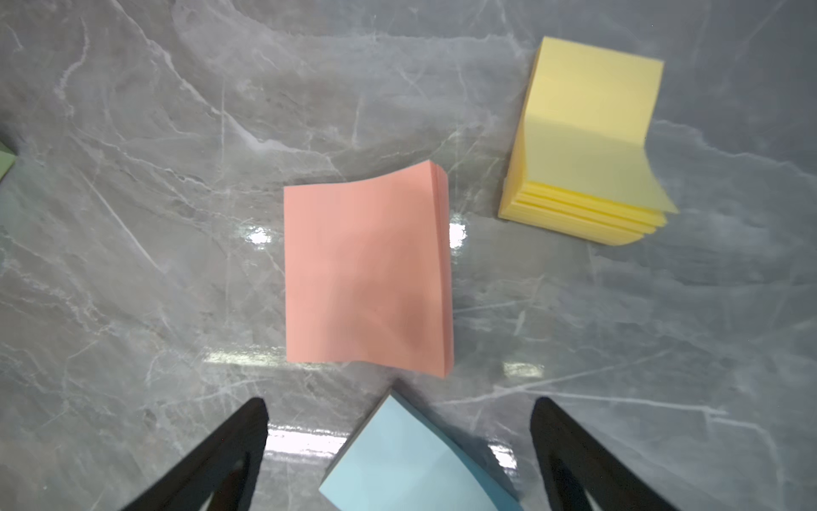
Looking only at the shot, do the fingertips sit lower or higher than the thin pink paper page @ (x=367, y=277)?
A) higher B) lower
B
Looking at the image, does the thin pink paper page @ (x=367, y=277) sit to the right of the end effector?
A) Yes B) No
B
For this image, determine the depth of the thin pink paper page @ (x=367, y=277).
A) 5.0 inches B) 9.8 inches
A
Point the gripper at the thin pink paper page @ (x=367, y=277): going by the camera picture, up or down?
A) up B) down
A
